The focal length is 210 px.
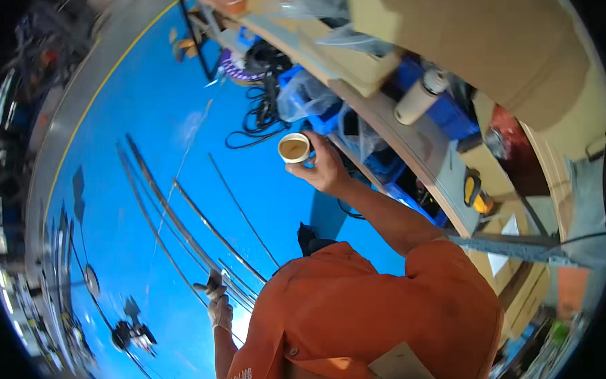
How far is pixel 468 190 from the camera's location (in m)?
0.510

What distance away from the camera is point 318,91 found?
0.827 meters

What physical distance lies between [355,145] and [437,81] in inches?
18.81

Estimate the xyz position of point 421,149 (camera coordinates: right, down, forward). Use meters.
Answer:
(0.369, -0.120, 0.570)

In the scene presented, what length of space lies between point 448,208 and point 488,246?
20.6 centimetres

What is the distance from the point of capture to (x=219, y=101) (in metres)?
1.318

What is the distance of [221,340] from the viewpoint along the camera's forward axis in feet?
1.455

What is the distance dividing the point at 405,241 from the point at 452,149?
16.44 inches

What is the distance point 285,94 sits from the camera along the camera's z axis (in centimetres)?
86.1

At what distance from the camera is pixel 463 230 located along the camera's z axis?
54.1 cm

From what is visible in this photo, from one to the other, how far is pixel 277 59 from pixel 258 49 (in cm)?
13.4

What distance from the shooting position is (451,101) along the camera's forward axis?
44.1 centimetres

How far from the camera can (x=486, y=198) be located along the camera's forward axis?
1.620 ft

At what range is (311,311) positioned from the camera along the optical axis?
230 mm

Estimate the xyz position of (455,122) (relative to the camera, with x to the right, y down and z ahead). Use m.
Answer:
(0.506, -0.212, 0.532)

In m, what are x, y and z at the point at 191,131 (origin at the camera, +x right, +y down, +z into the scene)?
(-0.814, -0.413, 1.333)
